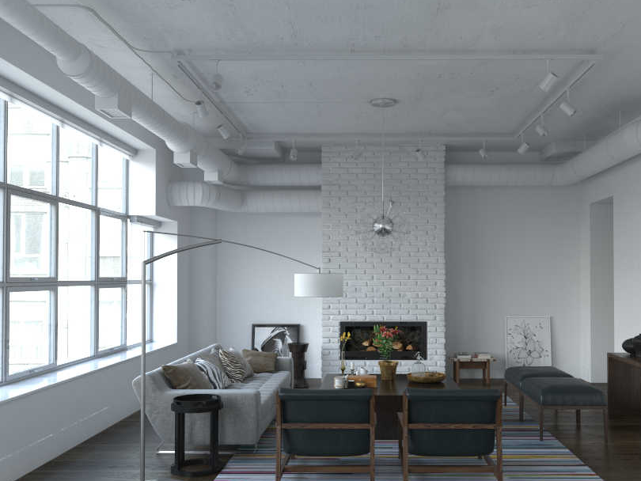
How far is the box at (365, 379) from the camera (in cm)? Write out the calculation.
Opposite edges: (348, 381), (376, 381)
True size ≈ 27.0 cm
Size in pixels = 376 - 348 = 28 px
Focal length ≈ 700 px
Distance = focal length · true size / size in pixels = 700 · 27.0 / 28 = 675.0 cm
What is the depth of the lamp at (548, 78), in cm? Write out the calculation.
Opposite edges: (549, 59), (540, 88)
True size ≈ 23.5 cm
Size in pixels = √((549 - 540)² + (88 - 59)²) = 30 px
Distance = focal length · true size / size in pixels = 700 · 23.5 / 30 = 548.3 cm
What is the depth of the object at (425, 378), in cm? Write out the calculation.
Opposite edges: (407, 377), (445, 377)
True size ≈ 37.6 cm
Size in pixels = 445 - 407 = 38 px
Distance = focal length · true size / size in pixels = 700 · 37.6 / 38 = 692.6 cm
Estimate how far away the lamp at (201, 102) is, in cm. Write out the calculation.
Opposite edges: (199, 89), (205, 117)
True size ≈ 26.8 cm
Size in pixels = √((205 - 199)² + (117 - 89)²) = 29 px
Distance = focal length · true size / size in pixels = 700 · 26.8 / 29 = 646.9 cm
